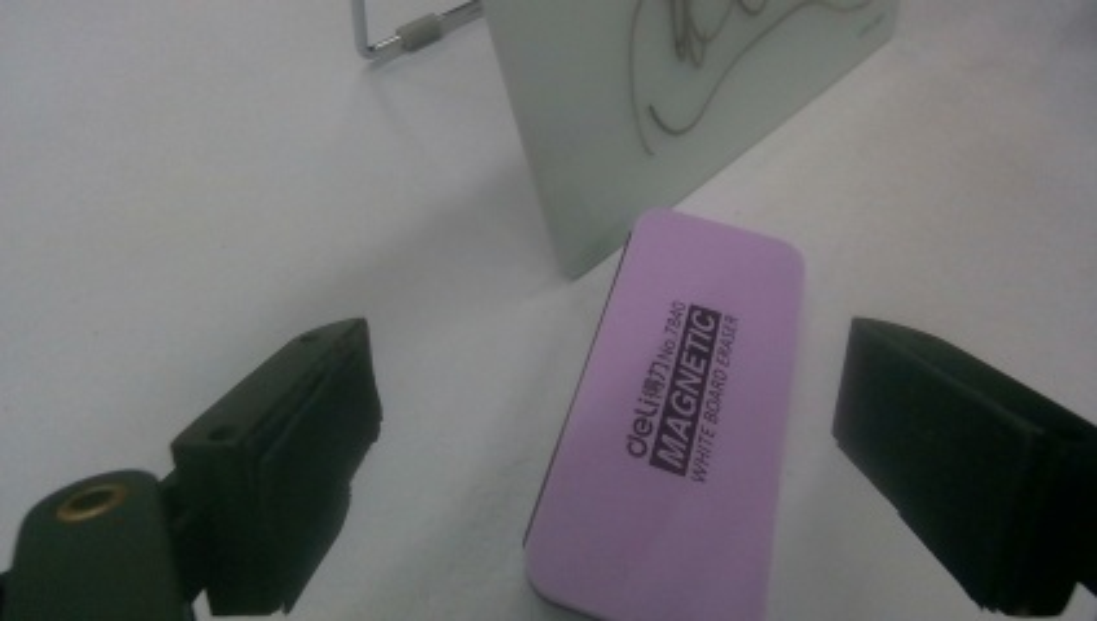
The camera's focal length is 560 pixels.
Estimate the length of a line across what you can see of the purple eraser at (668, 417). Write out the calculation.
Actual size ≈ 5.0 cm
Opposite edges: (573, 407), (781, 431)
Size in the image = sqrt((781 - 573)^2 + (431 - 407)^2) = 209 px
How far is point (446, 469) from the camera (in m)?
0.156
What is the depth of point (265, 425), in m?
0.064
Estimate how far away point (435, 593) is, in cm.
14.0
